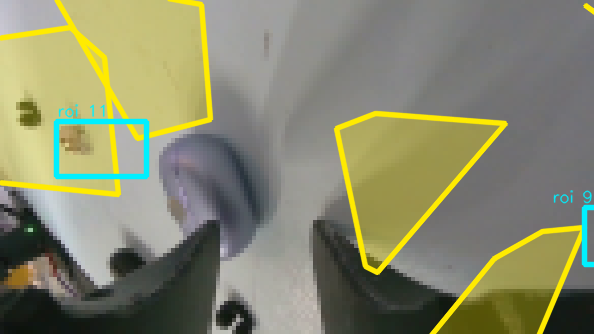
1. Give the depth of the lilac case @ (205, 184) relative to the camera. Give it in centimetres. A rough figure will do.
Around 15 cm.
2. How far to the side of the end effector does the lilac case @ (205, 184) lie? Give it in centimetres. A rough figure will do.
Left: 3 cm.
